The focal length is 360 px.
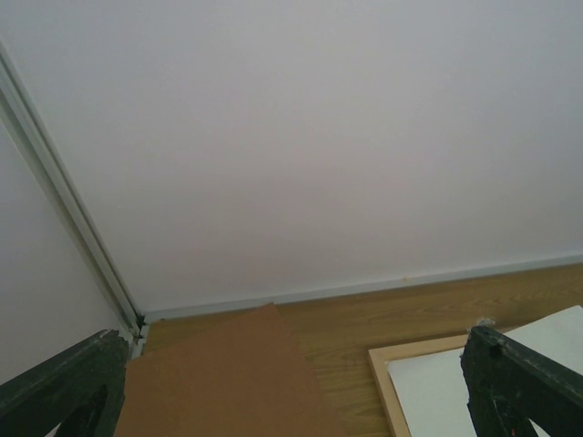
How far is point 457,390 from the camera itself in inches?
20.37

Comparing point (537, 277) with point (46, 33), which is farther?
point (537, 277)

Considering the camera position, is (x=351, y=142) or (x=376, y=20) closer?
(x=376, y=20)

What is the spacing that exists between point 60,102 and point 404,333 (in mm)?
614

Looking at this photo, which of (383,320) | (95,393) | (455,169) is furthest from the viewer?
(383,320)

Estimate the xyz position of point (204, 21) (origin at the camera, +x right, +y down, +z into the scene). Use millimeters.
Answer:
(-99, -233, 410)

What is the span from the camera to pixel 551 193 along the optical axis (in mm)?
617

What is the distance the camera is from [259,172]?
53.6 centimetres

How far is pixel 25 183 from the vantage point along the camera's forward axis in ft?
1.452

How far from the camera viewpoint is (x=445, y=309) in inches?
25.07

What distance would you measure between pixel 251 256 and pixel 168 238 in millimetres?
146

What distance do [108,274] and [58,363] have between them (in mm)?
595

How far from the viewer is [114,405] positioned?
89 millimetres

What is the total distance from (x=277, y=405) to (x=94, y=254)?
14.65 inches

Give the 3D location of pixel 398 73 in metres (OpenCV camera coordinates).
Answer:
(0.142, -0.196, 0.466)

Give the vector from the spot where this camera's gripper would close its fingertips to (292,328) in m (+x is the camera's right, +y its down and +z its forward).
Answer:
(0.004, 0.153, 0.537)

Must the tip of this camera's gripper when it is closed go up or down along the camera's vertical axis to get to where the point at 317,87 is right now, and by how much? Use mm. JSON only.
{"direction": "up", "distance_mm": 211}

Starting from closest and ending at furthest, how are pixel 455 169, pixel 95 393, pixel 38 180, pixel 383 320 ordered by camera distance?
1. pixel 95 393
2. pixel 38 180
3. pixel 455 169
4. pixel 383 320

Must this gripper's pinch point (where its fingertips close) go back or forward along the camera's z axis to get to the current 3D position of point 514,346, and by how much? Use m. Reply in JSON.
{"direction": "back", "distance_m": 0.018}

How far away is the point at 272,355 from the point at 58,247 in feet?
1.185

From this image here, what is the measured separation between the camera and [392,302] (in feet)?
2.164

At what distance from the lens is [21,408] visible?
0.060 metres

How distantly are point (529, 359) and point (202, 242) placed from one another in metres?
0.571

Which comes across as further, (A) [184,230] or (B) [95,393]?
(A) [184,230]

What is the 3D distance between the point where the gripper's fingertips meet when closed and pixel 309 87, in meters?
0.428

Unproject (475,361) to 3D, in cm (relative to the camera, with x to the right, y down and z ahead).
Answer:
(4.6, 3.4, 8.7)

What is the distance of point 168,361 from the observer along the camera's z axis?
1.959 feet
